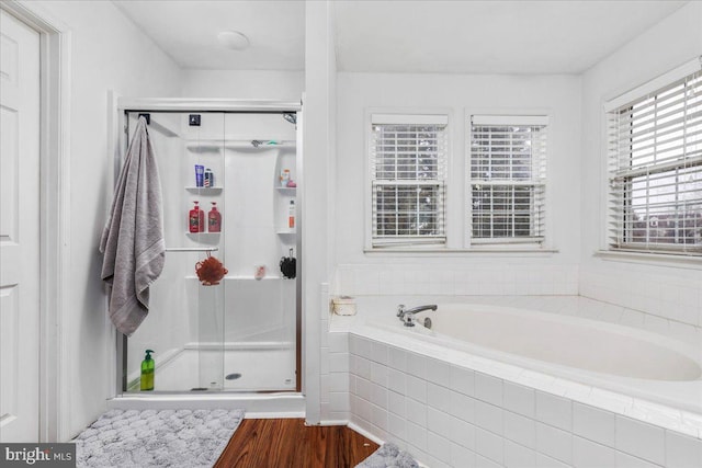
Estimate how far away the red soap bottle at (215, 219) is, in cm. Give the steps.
Opposite edges: (214, 201), (214, 233)
Real span ≈ 18.7 cm
Span in the image = 233 - 201 = 32 px
Focal length ≈ 340 px
Distance from the camera = focal length * real span / span in the image = 340 * 18.7 / 32 = 198.7 cm
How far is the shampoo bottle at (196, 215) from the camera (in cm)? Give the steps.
Opposite edges: (196, 201), (196, 233)
Real span ≈ 19.4 cm
Span in the image = 233 - 201 = 32 px
Distance from the camera = focal length * real span / span in the image = 340 * 19.4 / 32 = 206.1 cm
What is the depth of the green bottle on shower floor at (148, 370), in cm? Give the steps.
Opposite edges: (148, 349), (147, 391)
Real span ≈ 24.7 cm
Span in the image = sqrt((148 - 147)^2 + (391 - 349)^2) = 42 px
Distance from the camera = focal length * real span / span in the image = 340 * 24.7 / 42 = 200.0 cm
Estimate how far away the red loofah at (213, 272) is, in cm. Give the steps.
Opposite edges: (201, 260), (218, 284)
Real span ≈ 17.7 cm
Span in the image = sqrt((218 - 201)^2 + (284 - 260)^2) = 29 px
Distance from the camera = focal length * real span / span in the image = 340 * 17.7 / 29 = 207.5 cm
